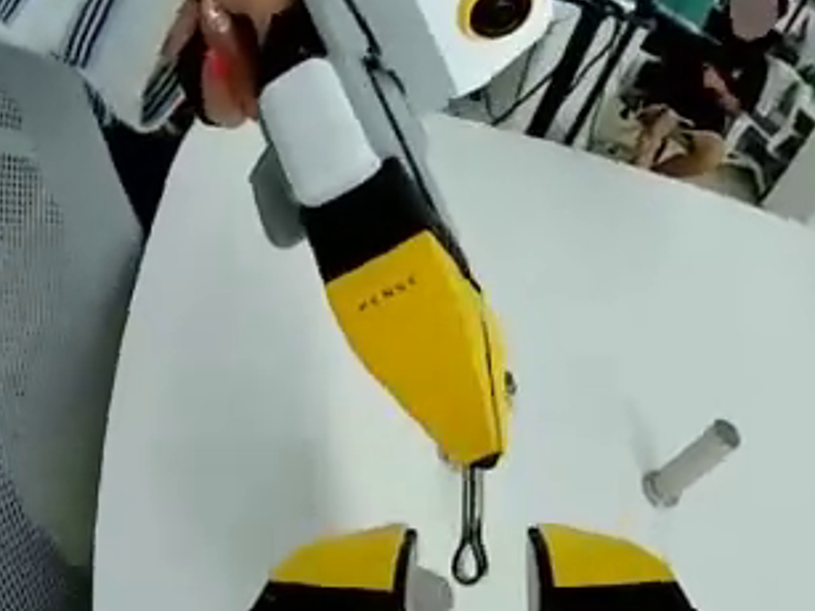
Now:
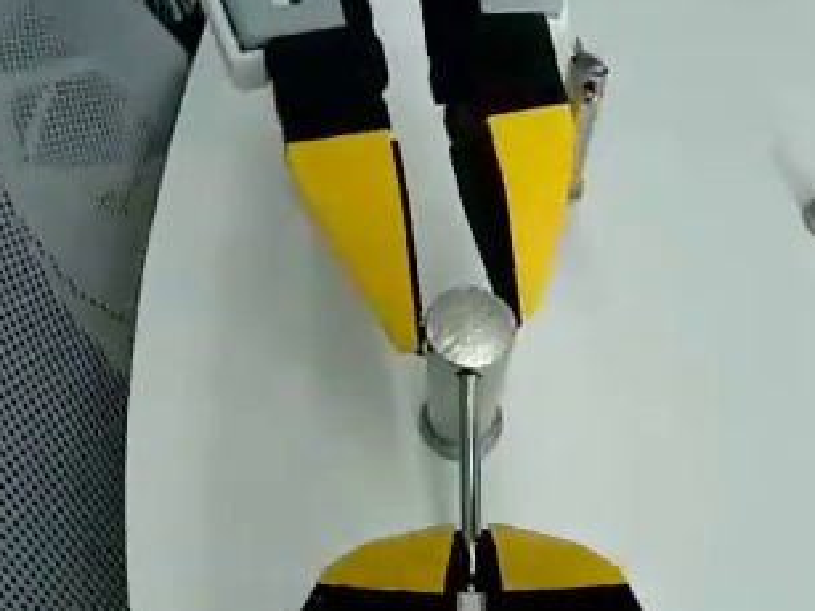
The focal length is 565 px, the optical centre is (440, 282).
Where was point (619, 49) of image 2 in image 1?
[513, 315]
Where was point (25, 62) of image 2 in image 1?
[0, 204]
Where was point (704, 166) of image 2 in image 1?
[567, 437]
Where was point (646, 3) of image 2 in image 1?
[541, 267]
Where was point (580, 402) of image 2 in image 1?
out of view
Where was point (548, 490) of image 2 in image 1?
out of view
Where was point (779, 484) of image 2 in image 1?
out of view
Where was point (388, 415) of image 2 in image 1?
out of view
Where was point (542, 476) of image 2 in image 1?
out of view
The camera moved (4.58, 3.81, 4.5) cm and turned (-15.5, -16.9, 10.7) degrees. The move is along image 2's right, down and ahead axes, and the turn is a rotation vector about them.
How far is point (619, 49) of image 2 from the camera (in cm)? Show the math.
In image 1: (513, 315)
Lens distortion: too large to triangulate
Estimated depth: about 28.7 cm
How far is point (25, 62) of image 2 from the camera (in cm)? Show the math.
In image 1: (0, 204)
Lens distortion: too large to triangulate
Estimated depth: about 19.2 cm
